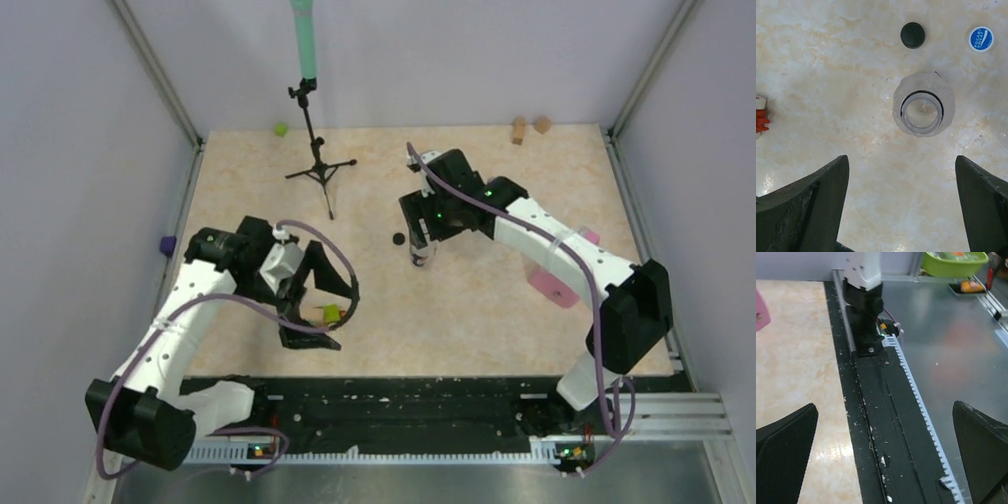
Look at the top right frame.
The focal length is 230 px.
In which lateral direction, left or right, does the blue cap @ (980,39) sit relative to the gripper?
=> Right
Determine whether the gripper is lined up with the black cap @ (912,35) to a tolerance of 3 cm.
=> Yep
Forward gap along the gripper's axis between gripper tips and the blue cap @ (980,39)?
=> About 16.8 cm
